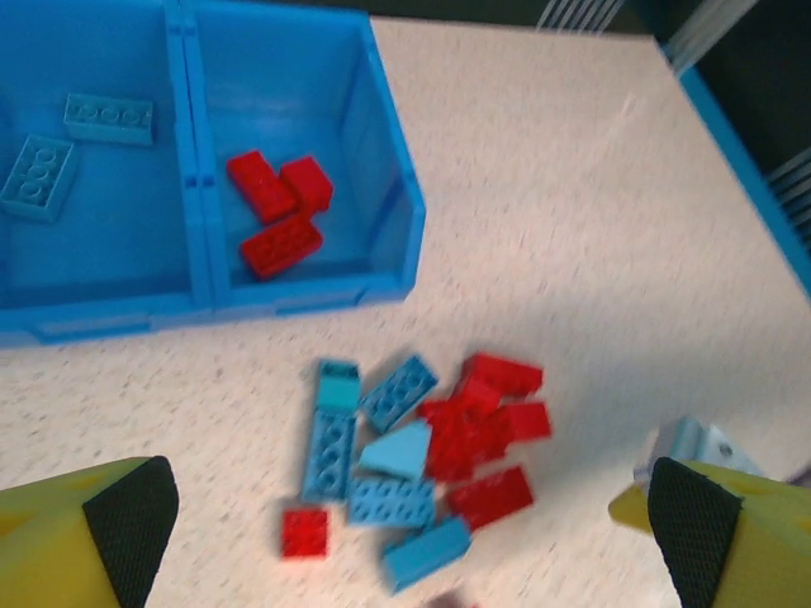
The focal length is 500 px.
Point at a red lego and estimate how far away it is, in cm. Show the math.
Position in the image: (306, 526)
Edges: (281, 533), (327, 533)
Size in pixels = 327 - 281 = 46 px
Physical size ≈ 3.1 cm
Depth = focal length · physical size / size in pixels = 500 · 3.1 / 46 = 33.7 cm
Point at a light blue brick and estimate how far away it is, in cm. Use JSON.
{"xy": [34, 190], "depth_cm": 37.5}
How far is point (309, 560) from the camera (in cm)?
34.6
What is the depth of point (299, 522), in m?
0.34
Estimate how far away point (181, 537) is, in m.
0.33
